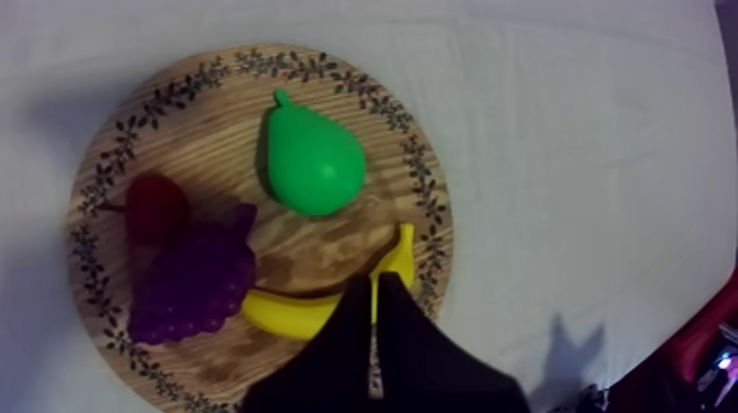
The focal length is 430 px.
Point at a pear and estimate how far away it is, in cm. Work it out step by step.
Location: (316, 160)
Opposite edges: (268, 138), (358, 192)
Span in pixels = √((358 − 268)² + (192 − 138)²) = 105 px
Actual span ≈ 7.7 cm
Distance from the camera = focal length × actual span / span in pixels = 430 × 7.7 / 105 = 31.5 cm
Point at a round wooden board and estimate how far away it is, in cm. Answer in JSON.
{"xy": [182, 131], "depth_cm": 29.8}
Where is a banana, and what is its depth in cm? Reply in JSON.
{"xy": [293, 317], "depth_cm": 31.0}
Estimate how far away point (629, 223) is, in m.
0.521
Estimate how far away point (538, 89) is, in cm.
44.0
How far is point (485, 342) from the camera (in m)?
0.427
